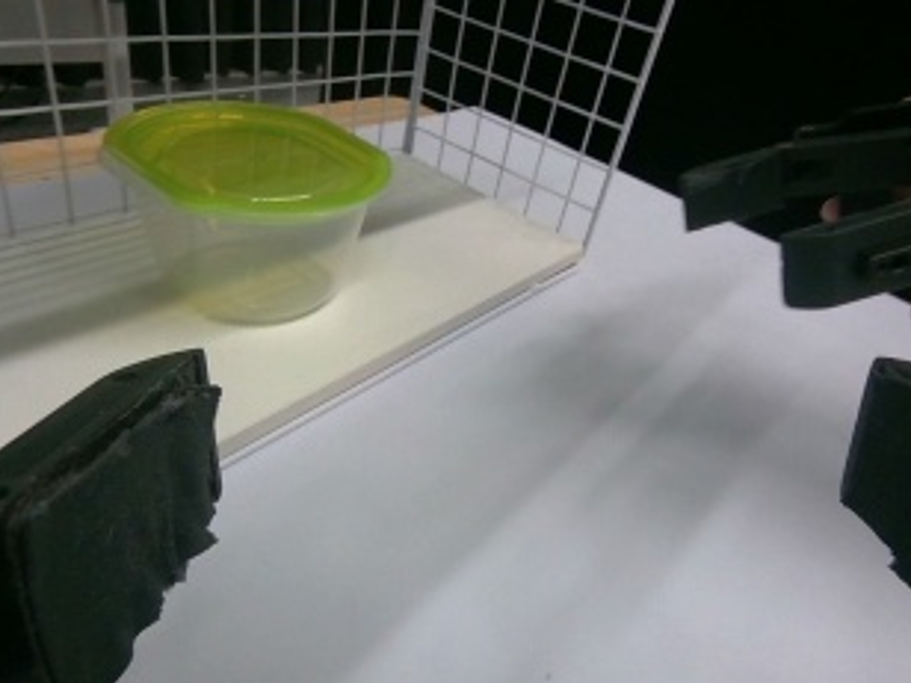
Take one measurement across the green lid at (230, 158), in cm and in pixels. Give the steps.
Real span ≈ 10.6 cm
Endpoints: (107, 150), (390, 170)
Span in pixels = √((390 − 107)² + (170 − 150)²) = 284 px
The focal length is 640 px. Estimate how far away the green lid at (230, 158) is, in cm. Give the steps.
Distance from the camera = focal length × real span / span in pixels = 640 × 10.6 / 284 = 23.9 cm
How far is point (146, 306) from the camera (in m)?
0.263
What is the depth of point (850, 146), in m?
0.238
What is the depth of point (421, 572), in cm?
21.0
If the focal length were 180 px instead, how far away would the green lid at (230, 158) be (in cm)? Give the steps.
Distance from the camera = focal length × real span / span in pixels = 180 × 10.6 / 284 = 6.7 cm
